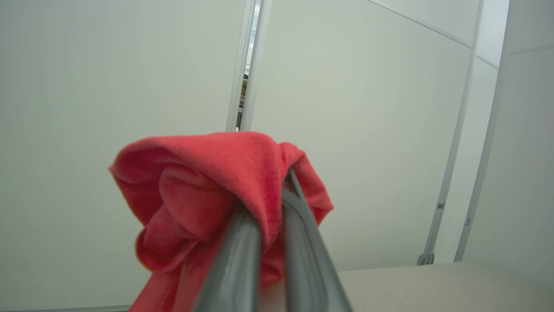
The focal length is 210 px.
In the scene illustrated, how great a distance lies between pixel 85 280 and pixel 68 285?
1.88 inches

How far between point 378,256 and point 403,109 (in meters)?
0.692

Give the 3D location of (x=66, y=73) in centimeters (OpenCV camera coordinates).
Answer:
(-53.5, -21.0, 51.8)

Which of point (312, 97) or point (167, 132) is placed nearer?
point (167, 132)

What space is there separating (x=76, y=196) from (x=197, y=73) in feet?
1.584

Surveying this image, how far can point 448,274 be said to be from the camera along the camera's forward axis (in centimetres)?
60.0

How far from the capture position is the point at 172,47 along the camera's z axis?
59.0 centimetres

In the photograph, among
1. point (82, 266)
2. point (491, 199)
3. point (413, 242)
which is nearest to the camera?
point (82, 266)

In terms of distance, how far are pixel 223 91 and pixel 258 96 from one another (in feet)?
0.360

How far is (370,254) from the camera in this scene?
989mm

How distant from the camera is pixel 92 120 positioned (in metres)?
0.555

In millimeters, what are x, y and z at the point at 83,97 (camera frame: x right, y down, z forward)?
(-504, -152, 539)

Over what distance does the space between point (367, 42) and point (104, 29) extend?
0.828 m

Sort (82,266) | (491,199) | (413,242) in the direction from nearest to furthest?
(82,266) < (491,199) < (413,242)

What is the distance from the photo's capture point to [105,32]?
1.744 feet

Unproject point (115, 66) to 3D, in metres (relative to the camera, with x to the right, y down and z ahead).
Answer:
(-0.426, -0.236, 0.552)

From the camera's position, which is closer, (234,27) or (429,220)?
(234,27)

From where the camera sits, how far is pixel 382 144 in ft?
2.914

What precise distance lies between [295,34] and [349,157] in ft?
1.621

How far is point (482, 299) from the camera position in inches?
19.44

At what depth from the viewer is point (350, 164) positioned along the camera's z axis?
85.5 centimetres

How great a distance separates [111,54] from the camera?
0.545 meters

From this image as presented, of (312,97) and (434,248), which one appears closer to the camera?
(312,97)
